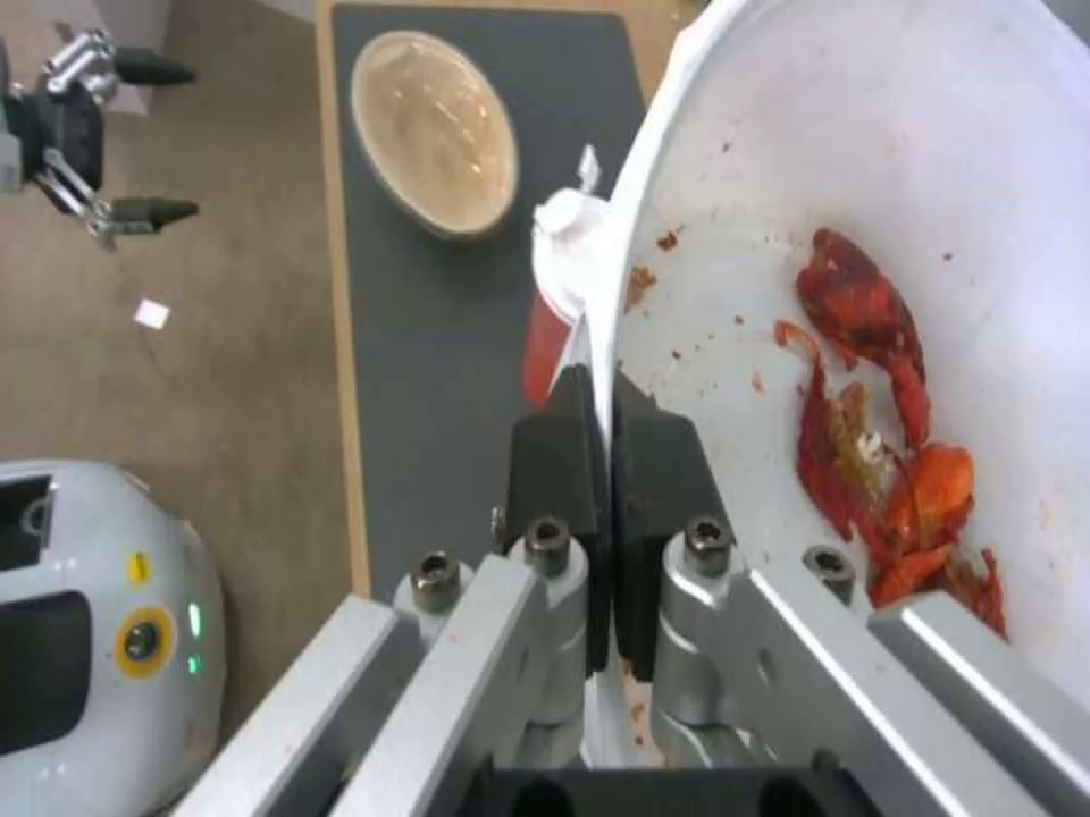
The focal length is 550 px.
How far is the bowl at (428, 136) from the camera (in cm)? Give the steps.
Physical span ~ 15.4 cm
Edges: (370, 166), (501, 100)
Apparent span = sqrt((501 - 370)**2 + (166 - 100)**2) = 147 px
Distance from the camera = focal length * physical span / apparent span = 550 * 15.4 / 147 = 57.6 cm
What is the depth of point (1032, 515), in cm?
20.3
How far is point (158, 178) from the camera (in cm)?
138.9
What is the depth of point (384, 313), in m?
0.58
